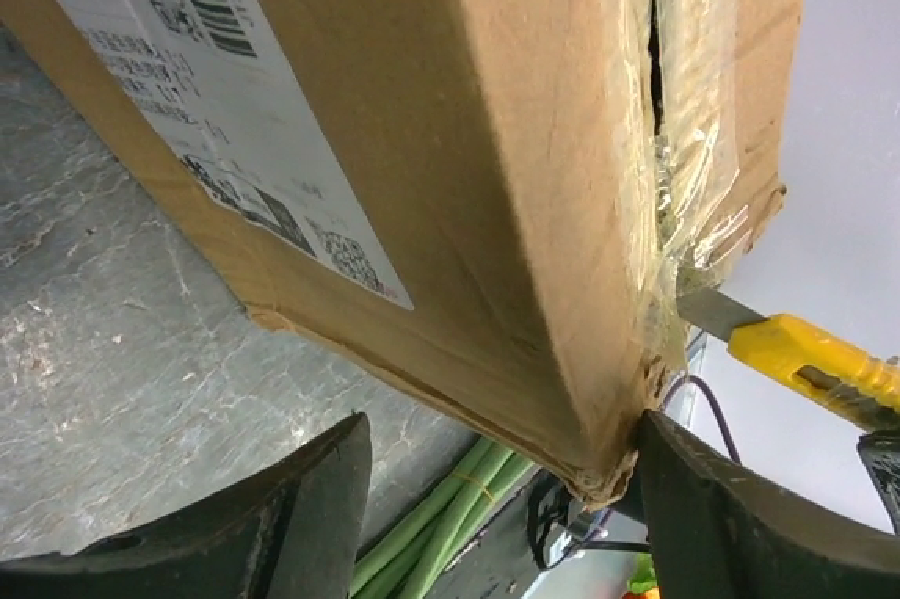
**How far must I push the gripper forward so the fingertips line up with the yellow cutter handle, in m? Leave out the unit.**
0.014

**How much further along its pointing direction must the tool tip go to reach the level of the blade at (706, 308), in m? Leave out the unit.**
0.028

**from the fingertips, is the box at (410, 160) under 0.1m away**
yes

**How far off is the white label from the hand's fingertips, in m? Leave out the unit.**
0.099

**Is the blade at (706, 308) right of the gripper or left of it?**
right

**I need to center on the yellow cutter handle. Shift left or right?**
right

